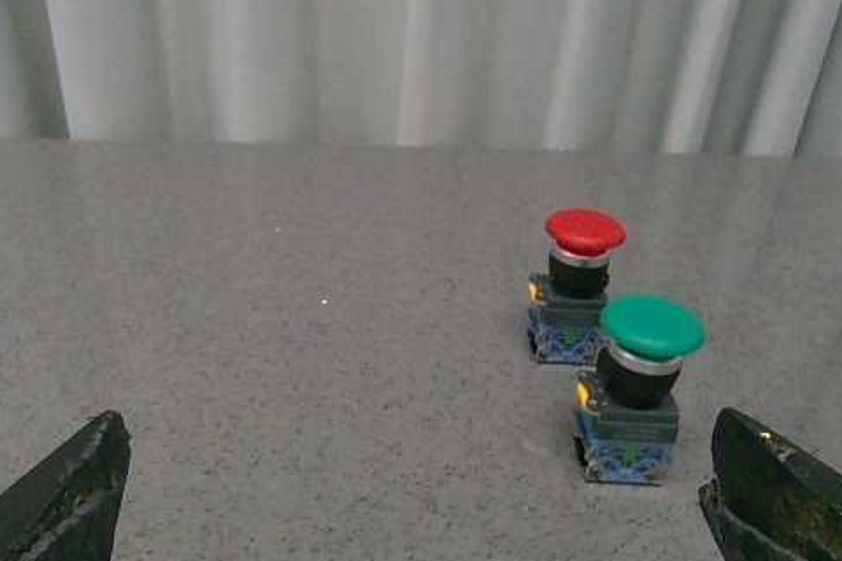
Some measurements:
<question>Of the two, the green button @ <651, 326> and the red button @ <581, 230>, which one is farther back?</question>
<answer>The red button.</answer>
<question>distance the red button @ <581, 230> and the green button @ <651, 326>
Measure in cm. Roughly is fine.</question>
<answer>9 cm.</answer>
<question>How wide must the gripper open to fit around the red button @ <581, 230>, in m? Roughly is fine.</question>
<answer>0.03 m.</answer>
